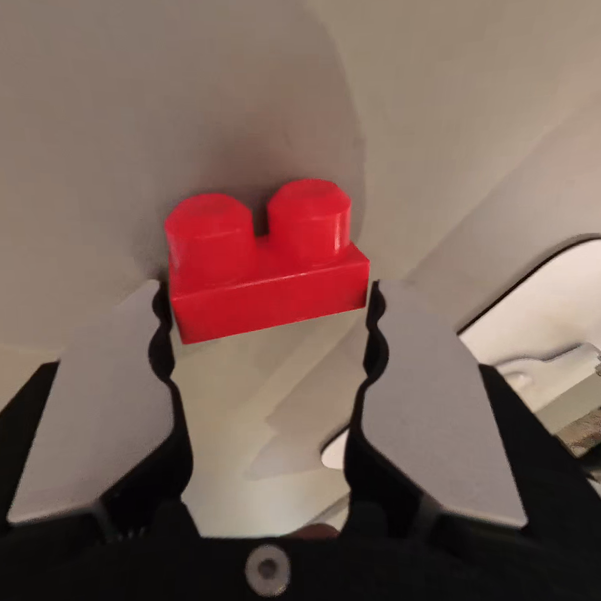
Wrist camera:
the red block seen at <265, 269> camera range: 11.7 cm.
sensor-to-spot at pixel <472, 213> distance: 16.5 cm.
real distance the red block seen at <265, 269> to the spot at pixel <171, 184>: 4.0 cm.
